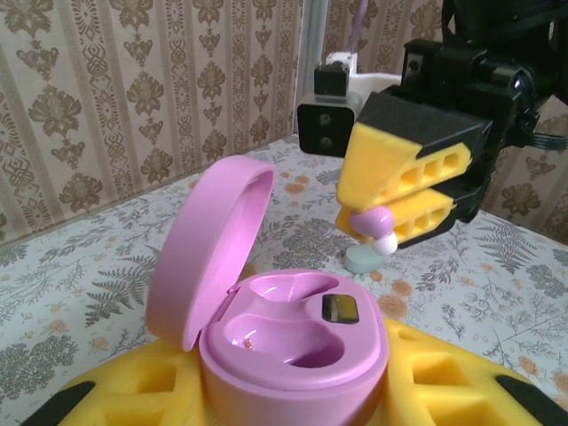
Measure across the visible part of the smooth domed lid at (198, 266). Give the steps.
True size ≈ 3.7 cm
Opposite edges: (166, 339), (247, 157)
Apparent size = √((247 - 166)² + (339 - 157)²) = 199 px
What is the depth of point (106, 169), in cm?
58.9
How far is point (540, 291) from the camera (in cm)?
49.9
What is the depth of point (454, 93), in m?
0.17
